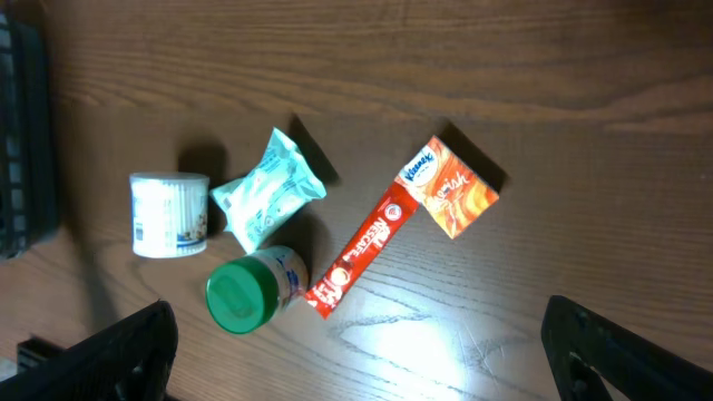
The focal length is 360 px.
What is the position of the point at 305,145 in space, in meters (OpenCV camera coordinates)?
(-0.049, -0.055, 0.375)

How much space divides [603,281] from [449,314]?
12.7cm

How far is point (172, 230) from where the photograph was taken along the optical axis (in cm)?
37.1

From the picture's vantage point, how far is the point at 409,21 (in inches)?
12.88

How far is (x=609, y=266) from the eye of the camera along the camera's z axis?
0.927 ft

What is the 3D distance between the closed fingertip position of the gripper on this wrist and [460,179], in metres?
0.219

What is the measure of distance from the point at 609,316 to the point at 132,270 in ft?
1.793

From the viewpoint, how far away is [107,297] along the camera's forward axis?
51.4 centimetres

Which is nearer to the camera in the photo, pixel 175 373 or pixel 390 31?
pixel 390 31

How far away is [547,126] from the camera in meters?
0.292

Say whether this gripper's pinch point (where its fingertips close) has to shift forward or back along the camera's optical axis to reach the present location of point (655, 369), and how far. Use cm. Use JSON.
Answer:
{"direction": "back", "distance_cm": 3.4}

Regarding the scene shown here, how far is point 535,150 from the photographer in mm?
296

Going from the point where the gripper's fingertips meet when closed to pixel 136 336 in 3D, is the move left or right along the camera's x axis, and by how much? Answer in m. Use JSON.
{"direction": "left", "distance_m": 0.048}

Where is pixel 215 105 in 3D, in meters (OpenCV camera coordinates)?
(-0.159, -0.108, 0.416)

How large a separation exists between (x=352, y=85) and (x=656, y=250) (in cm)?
28.6

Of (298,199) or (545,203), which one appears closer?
(545,203)

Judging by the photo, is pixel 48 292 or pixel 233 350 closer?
pixel 233 350

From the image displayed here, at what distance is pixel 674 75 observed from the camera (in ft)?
0.851

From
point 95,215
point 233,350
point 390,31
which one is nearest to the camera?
point 390,31

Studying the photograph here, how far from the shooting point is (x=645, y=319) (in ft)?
0.906

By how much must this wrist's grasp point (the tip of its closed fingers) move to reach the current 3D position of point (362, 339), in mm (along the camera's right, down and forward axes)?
(10, 108, 272)

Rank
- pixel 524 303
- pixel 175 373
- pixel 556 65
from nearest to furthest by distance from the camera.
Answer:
1. pixel 556 65
2. pixel 524 303
3. pixel 175 373

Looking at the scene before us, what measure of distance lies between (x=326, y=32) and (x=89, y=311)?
524mm

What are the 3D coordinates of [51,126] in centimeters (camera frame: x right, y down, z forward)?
(-44.9, -10.8, 53.2)

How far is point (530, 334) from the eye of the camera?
308 millimetres

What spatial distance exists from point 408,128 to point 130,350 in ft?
0.959

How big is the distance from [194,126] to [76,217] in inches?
10.43
